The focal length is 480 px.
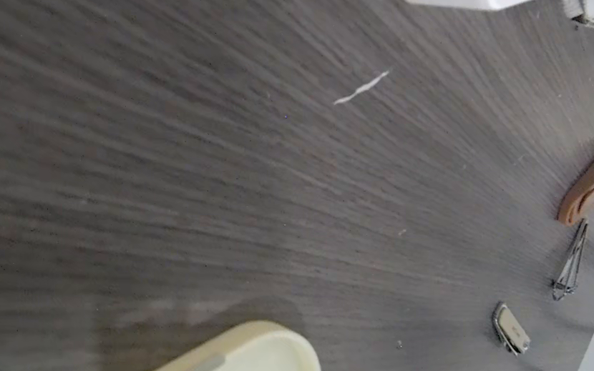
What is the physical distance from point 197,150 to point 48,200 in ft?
0.100

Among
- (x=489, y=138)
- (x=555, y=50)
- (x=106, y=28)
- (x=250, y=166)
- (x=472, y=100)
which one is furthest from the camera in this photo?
(x=555, y=50)

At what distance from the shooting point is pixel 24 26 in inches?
2.44

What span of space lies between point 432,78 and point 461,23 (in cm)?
1.9

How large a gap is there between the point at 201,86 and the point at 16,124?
35mm

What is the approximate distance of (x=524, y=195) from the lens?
26.9 centimetres

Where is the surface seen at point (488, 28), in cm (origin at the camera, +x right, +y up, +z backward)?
(6.1, 4.8, -17.6)

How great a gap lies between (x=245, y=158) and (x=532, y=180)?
0.682ft

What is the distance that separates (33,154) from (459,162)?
159 mm

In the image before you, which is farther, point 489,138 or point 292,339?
point 489,138

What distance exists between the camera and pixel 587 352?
724mm

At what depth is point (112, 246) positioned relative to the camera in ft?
0.271

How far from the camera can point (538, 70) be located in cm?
22.7

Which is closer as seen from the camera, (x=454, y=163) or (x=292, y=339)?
(x=292, y=339)

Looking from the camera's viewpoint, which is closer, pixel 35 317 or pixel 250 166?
pixel 35 317

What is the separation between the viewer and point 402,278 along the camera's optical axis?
0.184 meters

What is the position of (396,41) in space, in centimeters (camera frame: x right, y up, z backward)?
(2.5, 3.5, -13.6)

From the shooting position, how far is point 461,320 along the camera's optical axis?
0.252 meters

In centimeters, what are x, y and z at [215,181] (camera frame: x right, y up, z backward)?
(-1.7, 0.1, -9.9)

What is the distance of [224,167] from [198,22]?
2.8 centimetres

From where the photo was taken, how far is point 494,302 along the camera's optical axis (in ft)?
0.942

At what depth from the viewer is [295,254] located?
128 mm

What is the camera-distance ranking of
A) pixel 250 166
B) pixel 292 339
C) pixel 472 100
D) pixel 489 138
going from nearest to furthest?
pixel 250 166 < pixel 292 339 < pixel 472 100 < pixel 489 138
